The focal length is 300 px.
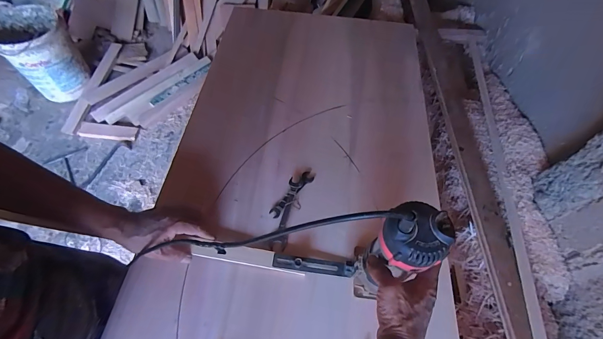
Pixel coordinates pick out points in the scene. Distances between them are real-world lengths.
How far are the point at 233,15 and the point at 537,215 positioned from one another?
0.943m

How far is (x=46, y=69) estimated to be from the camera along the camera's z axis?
4.665 ft

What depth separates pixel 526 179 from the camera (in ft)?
2.152

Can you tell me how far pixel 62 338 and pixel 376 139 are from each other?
25.48 inches

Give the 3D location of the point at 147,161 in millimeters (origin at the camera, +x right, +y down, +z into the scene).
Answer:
(-741, -40, 1462)

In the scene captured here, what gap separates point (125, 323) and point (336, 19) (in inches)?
35.50

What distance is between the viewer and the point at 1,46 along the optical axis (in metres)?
1.274

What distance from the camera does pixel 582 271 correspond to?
54.0 cm

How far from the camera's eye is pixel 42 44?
132.3 centimetres

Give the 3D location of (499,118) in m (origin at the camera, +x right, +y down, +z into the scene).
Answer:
(0.507, -0.129, 0.777)

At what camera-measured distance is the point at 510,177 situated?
2.208ft

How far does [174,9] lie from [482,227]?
1.964 m

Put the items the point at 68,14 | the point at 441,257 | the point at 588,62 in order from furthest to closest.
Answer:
1. the point at 68,14
2. the point at 588,62
3. the point at 441,257

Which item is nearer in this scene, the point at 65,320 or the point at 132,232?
the point at 65,320

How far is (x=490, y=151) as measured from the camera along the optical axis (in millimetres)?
728

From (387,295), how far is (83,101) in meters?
1.779

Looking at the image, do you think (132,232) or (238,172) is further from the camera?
(238,172)

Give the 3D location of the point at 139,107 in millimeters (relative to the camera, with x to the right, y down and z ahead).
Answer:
(-847, -325, 1585)

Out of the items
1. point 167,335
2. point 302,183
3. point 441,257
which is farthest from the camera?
point 302,183

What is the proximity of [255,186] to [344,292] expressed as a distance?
26.5 centimetres

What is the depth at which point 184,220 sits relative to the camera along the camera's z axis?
1.663 feet

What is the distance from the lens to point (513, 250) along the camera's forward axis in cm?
58.7

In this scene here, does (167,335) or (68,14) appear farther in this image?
(68,14)
